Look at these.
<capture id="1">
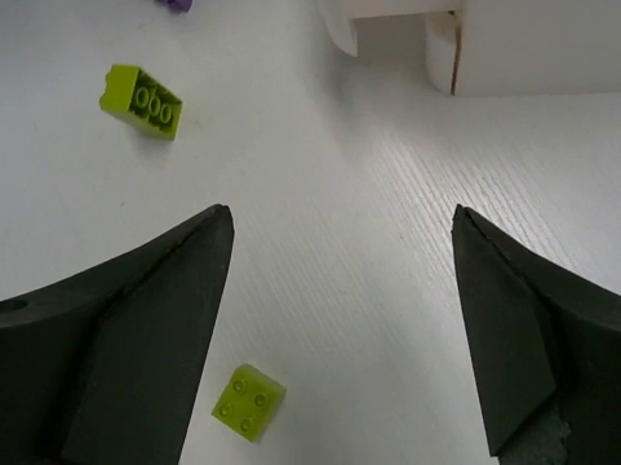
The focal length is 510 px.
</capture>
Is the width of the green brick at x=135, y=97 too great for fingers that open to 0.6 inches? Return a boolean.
true

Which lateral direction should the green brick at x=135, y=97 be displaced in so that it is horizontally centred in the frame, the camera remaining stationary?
right

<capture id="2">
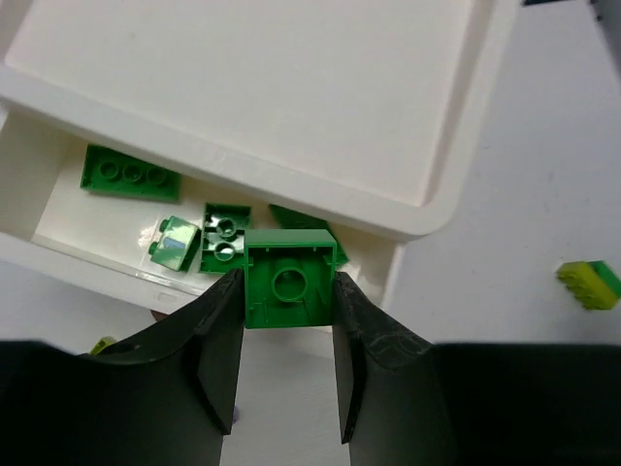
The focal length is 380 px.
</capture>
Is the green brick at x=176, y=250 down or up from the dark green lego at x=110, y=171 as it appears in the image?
down

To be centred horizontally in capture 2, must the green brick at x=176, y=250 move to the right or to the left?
right

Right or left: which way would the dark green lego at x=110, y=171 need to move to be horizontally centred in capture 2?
right

